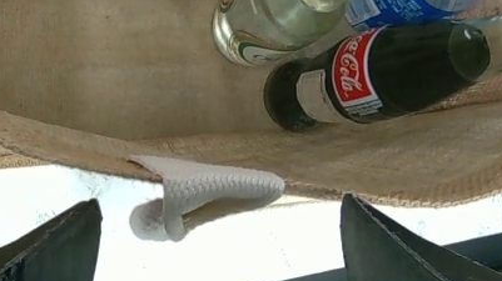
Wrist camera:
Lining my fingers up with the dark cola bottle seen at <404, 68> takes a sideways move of 10.1 cm to the right.
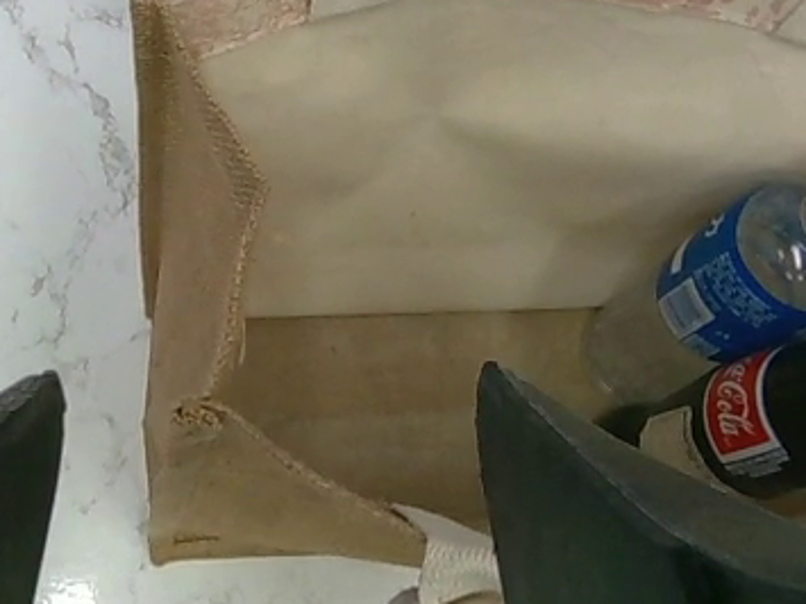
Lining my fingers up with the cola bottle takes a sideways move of 20.0 cm to the right.
